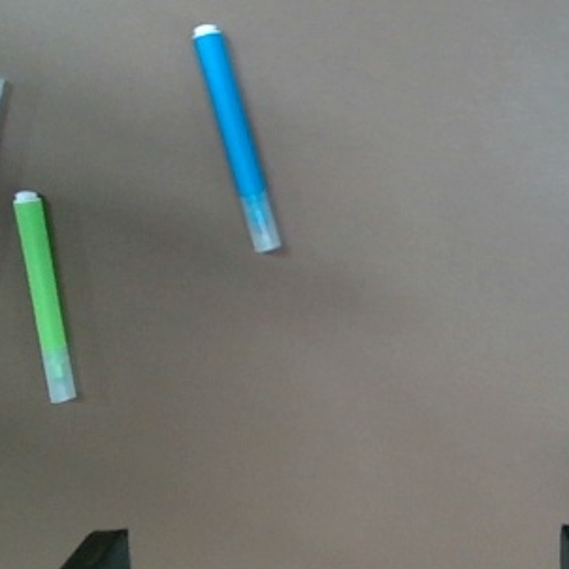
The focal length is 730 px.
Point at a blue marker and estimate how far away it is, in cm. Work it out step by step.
Location: (208, 38)
Edges: (204, 26), (269, 250)
Apparent span = sqrt((269 - 204)^2 + (250 - 26)^2) = 233 px
Real span ≈ 13.2 cm
Depth = focal length * real span / apparent span = 730 * 13.2 / 233 = 41.4 cm
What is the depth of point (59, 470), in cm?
47.9
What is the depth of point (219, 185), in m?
0.436
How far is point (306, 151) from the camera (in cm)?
43.0
